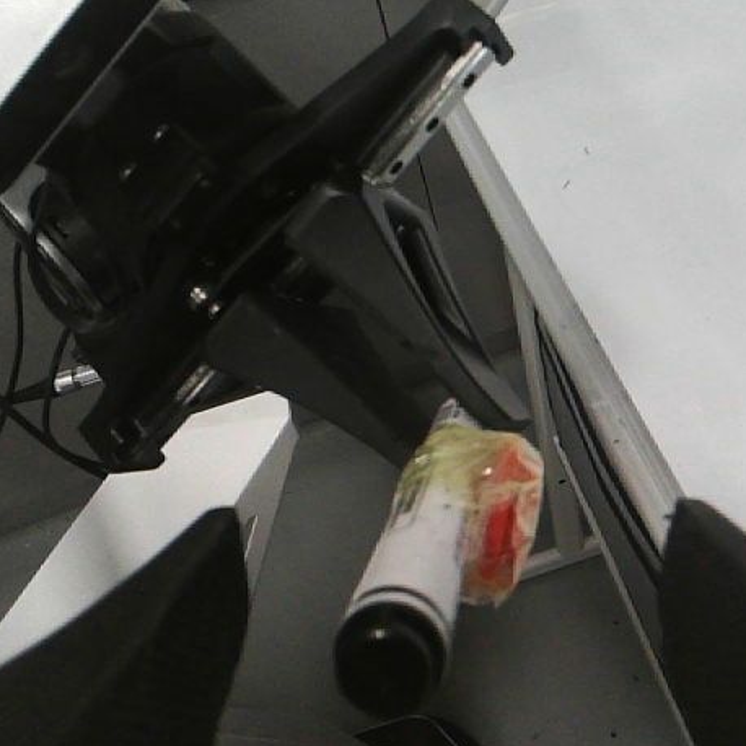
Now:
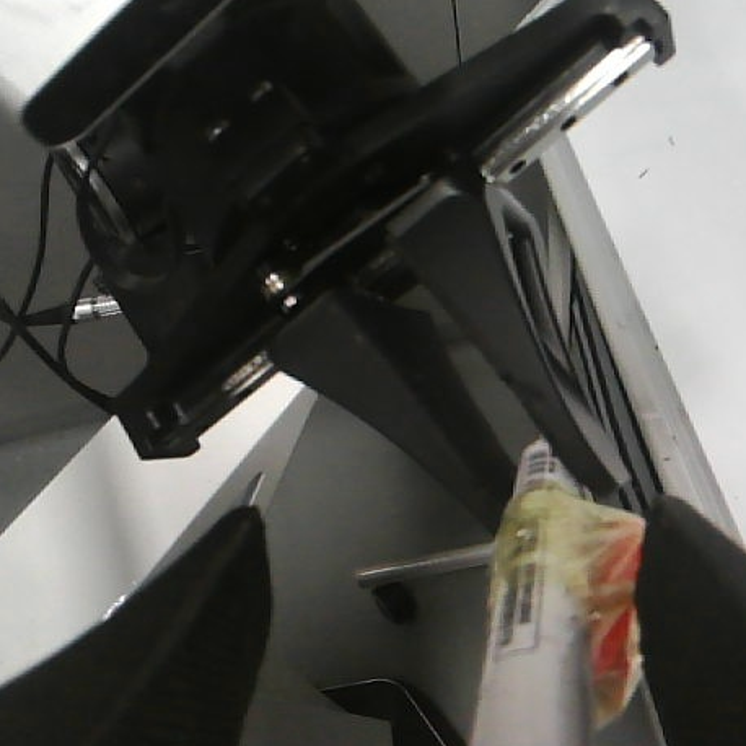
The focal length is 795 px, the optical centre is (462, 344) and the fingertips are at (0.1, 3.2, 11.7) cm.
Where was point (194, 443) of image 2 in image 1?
[159, 455]
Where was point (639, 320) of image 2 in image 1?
[577, 317]
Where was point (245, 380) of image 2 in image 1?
[192, 389]
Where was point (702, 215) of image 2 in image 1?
[620, 215]
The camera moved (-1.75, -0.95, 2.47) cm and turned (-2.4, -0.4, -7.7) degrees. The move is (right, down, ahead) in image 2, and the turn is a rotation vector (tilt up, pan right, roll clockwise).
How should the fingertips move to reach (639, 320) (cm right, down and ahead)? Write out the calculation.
Same point in image 1: (577, 317)
Lens distortion: small
Corrected for the turn = (577, 317) rotated by (2.4, 0.4, 7.7) degrees = (588, 300)
Shift in x = 588 - 639 = -51 px
Pixels from centre = 588 - 462 = 126 px
Depth = (focal length * move right - pixels from centre * move ahead) / shift = (795 * (-1.75) - 126 * 2.47) / (-51) = (-1391.25 - 311.22) / (-51) = -1702.47 / (-51) = 33.4 cm
Right of the camera = (x - centre x) * depth / focal length = (639 - 462) * 33.4 / 795 = 7.4 cm
Down from the camera = (y - centre y) * depth / focal length = (320 - 344) * 33.4 / 795 = -1.0 cm
From the fingertips = (right, down, depth) - fingertips = (7.4, -1.0, 33.4) - (0.1, 3.2, 11.7) = (7.3, -4.2, 21.7) cm
Between the fingers? no
